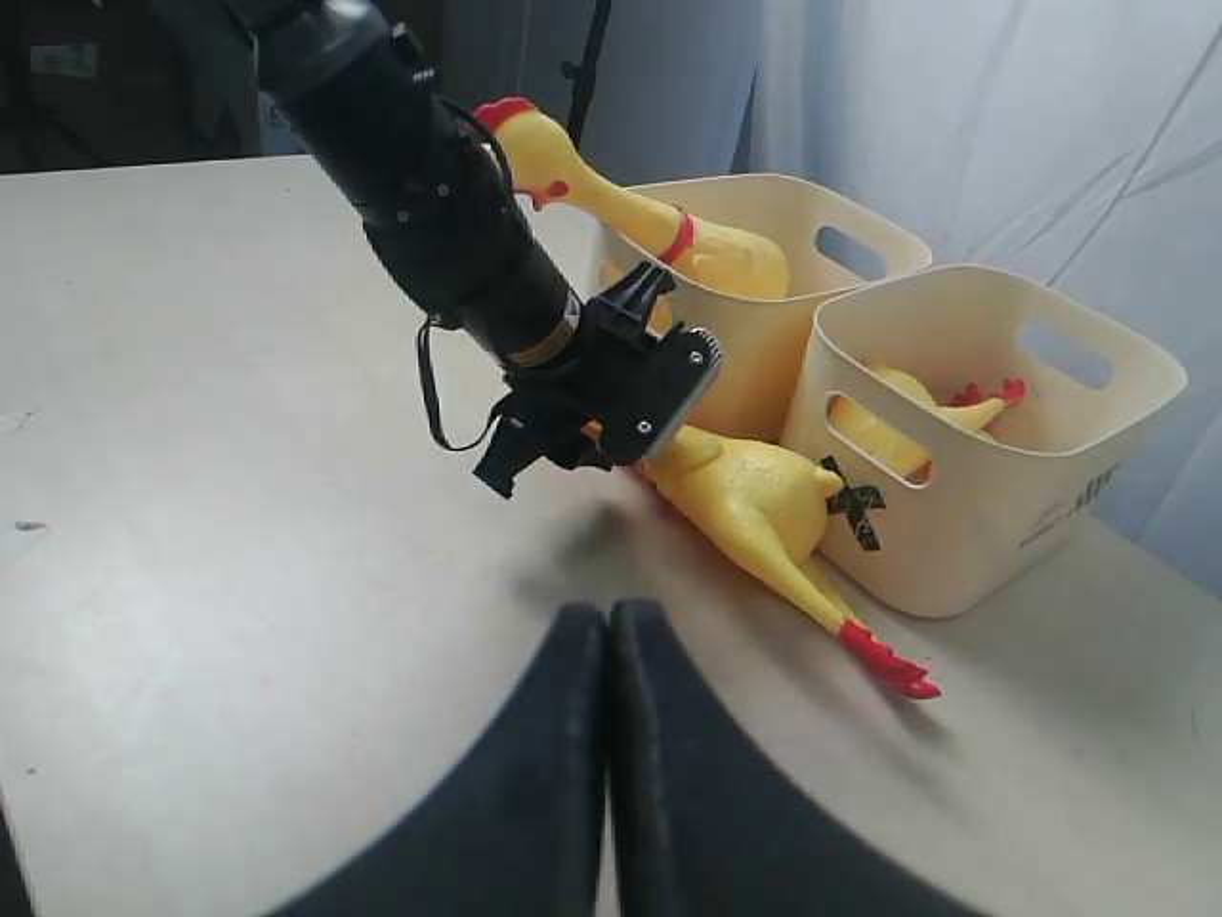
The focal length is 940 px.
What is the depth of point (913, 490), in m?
0.541
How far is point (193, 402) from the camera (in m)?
0.638
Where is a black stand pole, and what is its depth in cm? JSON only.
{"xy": [583, 75], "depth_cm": 122.6}
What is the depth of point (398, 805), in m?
0.428
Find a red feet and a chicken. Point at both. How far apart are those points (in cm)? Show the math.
Red feet: at (905, 677), depth ~ 49.9 cm
Chicken: at (753, 495), depth ~ 54.5 cm
Gap in the image plane ~ 11.7 cm
Depth gap = 54.5 - 49.9 = 4.6 cm
Total distance = sqrt(gap in the image plane**2 + depth gap**2) = sqrt(11.7**2 + 4.6**2) = 12.6 cm
